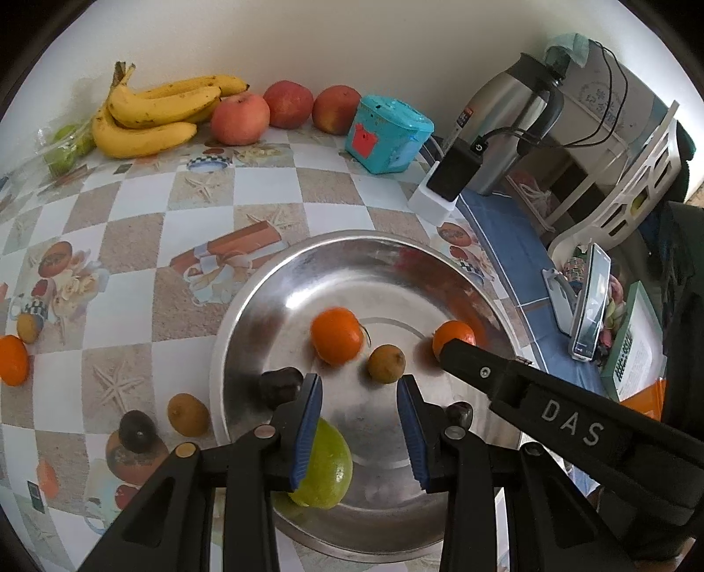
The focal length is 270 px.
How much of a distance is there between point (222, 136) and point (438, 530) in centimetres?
41.2

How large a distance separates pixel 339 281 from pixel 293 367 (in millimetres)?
76

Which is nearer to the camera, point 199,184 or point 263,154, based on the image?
point 199,184

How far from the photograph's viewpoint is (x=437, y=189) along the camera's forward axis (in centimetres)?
27.6

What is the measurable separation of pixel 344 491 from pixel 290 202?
23.8 cm

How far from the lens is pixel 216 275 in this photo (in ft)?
0.599

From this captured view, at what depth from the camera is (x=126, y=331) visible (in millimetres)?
139

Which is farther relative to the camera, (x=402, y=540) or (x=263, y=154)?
(x=263, y=154)

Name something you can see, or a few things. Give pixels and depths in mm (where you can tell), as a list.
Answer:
- dark fruit [137, 431]
- small brown fruit [386, 363]: 173 mm
- green citrus [328, 467]: 120 mm
- steel bowl [247, 335]: 152 mm
- tabletop [145, 229]: 175 mm

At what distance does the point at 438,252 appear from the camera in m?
0.223

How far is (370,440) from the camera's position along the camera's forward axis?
0.548 ft

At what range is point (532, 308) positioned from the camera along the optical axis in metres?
0.298

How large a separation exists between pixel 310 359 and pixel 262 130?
0.877 ft

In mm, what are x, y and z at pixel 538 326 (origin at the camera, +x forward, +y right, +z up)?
(287, 231, -21)

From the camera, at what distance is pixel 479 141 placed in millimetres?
221

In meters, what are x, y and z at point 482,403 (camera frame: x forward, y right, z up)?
(0.204, 0.107, -0.080)

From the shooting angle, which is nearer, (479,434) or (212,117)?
(479,434)

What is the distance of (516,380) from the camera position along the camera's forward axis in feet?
0.235
